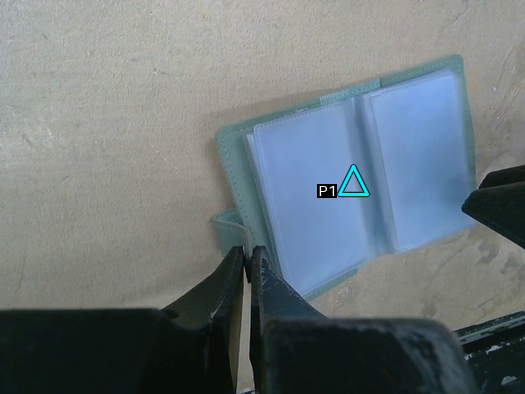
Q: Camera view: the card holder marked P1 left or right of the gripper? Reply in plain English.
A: The card holder marked P1? right.
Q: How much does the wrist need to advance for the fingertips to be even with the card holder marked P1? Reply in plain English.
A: 4.4cm along the approach axis.
